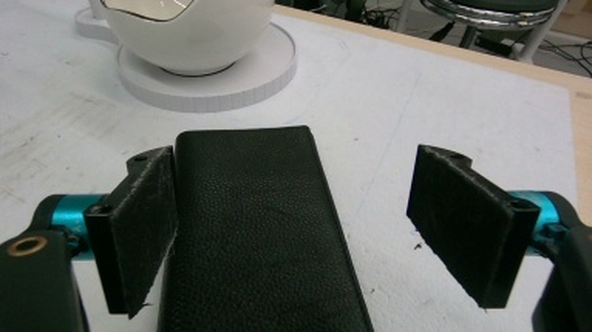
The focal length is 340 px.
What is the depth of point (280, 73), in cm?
28.9
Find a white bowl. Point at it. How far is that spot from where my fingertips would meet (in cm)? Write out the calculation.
Where the fingertips would meet: at (293, 204), depth ≈ 11.2 cm
White bowl: at (190, 36), depth ≈ 23.0 cm
Forward = object depth − fingertip depth = 23.0 − 11.2 = 11.8 cm
Right of the fingertips ≈ -6.1 cm
Down from the fingertips ≈ -10.9 cm
Distance = √(forward² + right² + down²) = √(11.8² + (-6.1)² + (-10.9)²) = 17.2 cm
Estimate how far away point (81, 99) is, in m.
0.280
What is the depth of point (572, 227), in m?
0.074
